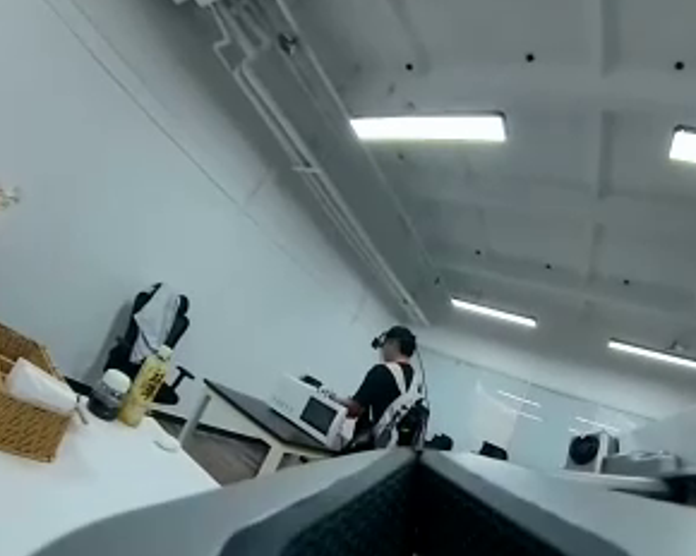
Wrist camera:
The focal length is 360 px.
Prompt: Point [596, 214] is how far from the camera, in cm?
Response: ~311 cm

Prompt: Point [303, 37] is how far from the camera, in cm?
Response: ~219 cm

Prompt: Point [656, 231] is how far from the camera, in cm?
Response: ~280 cm

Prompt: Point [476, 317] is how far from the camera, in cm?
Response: ~572 cm

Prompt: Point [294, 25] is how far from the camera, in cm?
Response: ~215 cm

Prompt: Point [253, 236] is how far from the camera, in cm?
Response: ~360 cm

